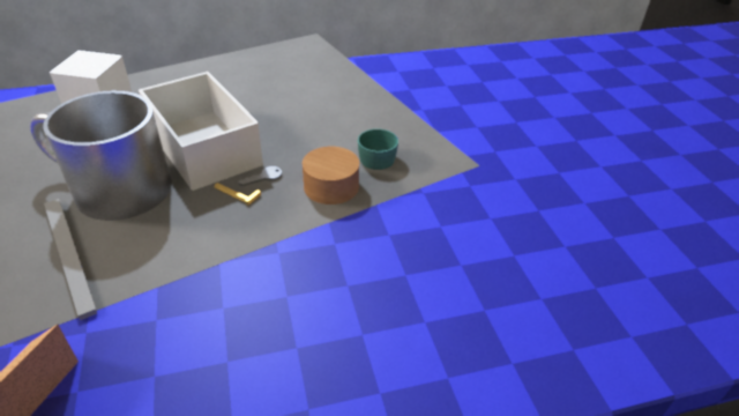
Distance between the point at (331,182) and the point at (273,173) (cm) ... 7.2
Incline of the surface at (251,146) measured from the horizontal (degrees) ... 90
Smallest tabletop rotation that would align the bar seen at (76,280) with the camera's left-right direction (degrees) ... 57
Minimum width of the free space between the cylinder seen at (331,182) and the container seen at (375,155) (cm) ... 1.6
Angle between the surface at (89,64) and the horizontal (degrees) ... 0
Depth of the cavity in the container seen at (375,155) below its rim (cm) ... 1.7
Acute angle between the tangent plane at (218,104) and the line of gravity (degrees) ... 0
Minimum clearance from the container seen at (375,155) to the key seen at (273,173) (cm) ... 7.6
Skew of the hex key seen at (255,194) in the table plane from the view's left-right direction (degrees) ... 32
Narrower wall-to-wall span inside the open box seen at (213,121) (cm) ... 6.6
